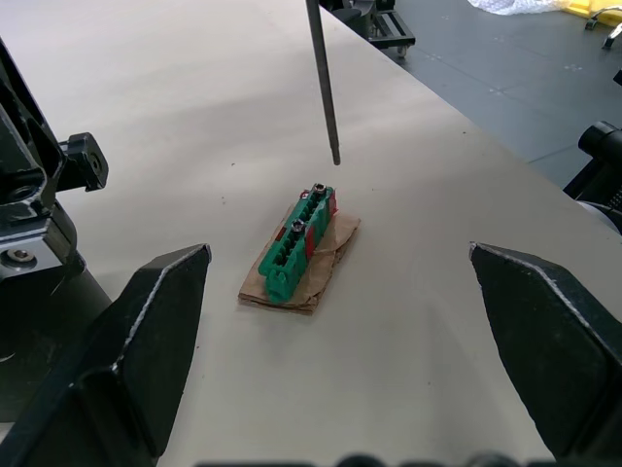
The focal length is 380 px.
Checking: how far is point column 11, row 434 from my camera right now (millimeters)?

48 millimeters

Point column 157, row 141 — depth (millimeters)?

215 millimeters

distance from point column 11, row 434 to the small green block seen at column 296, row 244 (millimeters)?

92 millimeters

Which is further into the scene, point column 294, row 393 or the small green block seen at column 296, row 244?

the small green block seen at column 296, row 244

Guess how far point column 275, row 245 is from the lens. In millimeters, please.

131 millimeters

